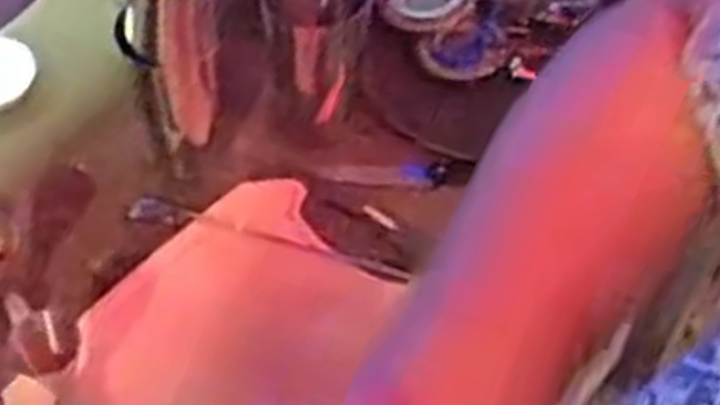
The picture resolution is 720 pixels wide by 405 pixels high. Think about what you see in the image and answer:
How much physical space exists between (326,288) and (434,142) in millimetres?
196

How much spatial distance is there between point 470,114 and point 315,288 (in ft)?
0.807

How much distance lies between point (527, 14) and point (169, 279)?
1.492 feet

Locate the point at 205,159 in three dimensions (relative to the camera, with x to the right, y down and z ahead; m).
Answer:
(-0.142, -0.039, 1.083)

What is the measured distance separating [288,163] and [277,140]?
0.024 m

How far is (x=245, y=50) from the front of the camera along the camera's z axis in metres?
1.134

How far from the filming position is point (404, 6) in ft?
3.906

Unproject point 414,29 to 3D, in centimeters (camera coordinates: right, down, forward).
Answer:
(5.2, -17.0, 117.5)

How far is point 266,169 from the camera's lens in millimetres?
1101

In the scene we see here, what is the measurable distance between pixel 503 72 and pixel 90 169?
40.9cm

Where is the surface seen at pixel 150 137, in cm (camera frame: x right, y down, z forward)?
(-18.9, -5.9, 105.9)

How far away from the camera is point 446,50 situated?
3.836 ft

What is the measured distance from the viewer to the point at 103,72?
1.128 meters

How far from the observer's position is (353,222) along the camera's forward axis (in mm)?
1051

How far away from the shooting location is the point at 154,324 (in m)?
1.001

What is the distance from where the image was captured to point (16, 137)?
1.135 meters

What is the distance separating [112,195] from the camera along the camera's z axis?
104.1 centimetres
